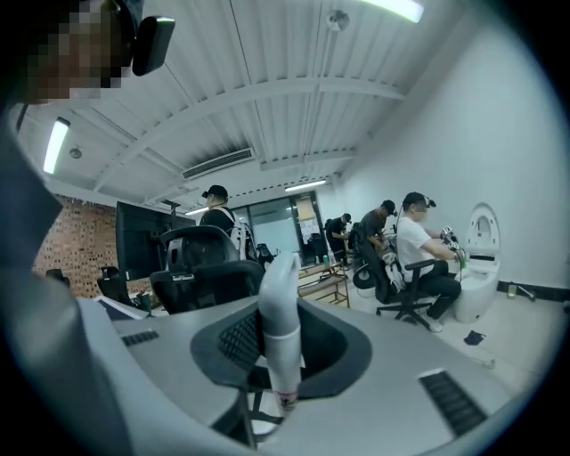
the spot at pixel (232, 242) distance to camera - 0.49 m
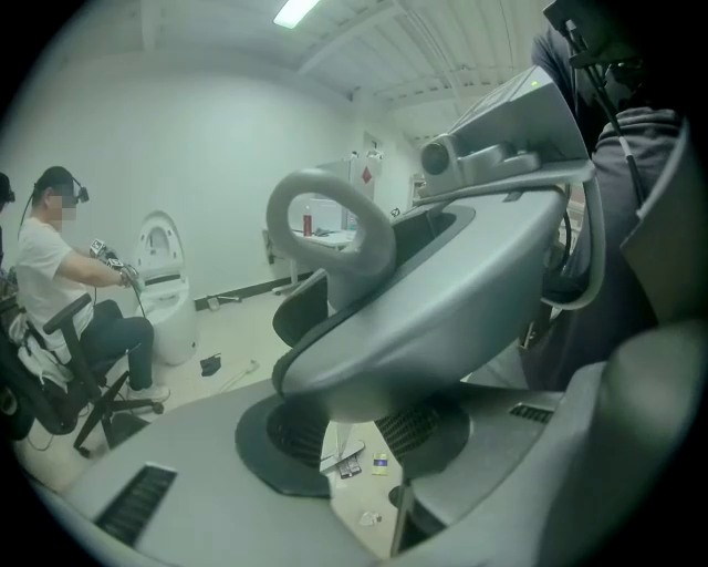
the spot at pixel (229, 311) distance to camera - 1.47 m
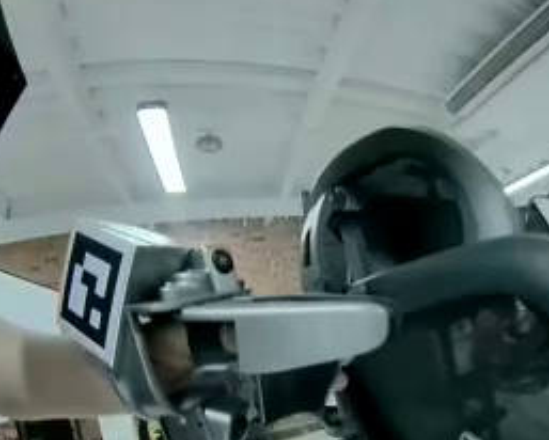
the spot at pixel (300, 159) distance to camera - 3.35 m
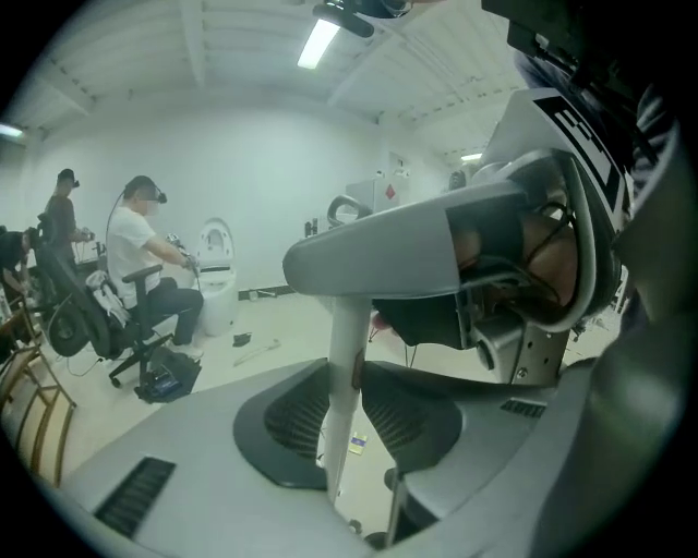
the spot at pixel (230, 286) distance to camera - 1.35 m
